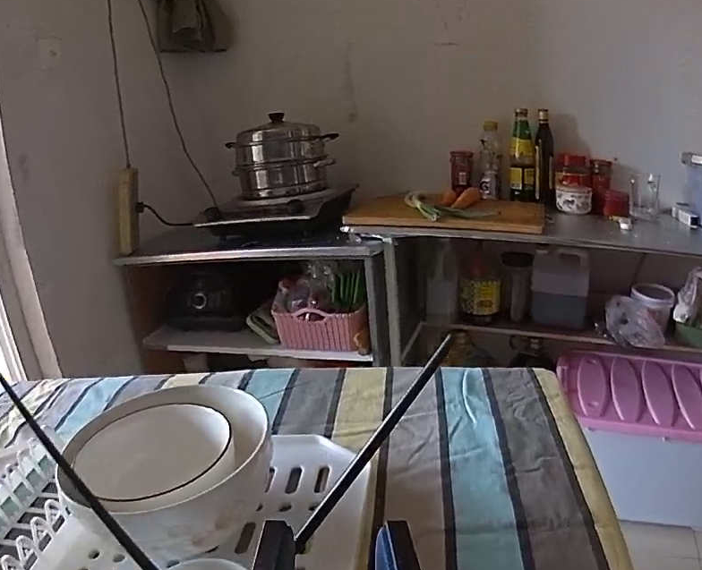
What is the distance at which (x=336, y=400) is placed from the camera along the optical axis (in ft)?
1.773

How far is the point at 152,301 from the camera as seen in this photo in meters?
1.559

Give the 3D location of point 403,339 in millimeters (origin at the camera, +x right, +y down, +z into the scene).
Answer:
(128, 132, 1347)

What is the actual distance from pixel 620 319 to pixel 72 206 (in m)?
1.460

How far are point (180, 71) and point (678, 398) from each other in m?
1.753

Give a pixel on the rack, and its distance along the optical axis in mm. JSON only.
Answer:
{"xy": [317, 481], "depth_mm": 406}

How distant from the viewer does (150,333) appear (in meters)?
1.552

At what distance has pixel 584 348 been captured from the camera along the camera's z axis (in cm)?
146.8

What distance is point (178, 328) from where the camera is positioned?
1.550 meters

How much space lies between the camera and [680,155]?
1321 millimetres

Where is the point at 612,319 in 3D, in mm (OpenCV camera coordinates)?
(713, 66, 1388)

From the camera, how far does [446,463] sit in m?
0.430

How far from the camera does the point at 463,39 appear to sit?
1454 mm

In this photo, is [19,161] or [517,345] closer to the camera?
[19,161]

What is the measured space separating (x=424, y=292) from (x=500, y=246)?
9.83 inches

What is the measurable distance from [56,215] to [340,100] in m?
0.868

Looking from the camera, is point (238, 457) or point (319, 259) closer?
point (238, 457)

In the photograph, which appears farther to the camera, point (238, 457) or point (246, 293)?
point (246, 293)
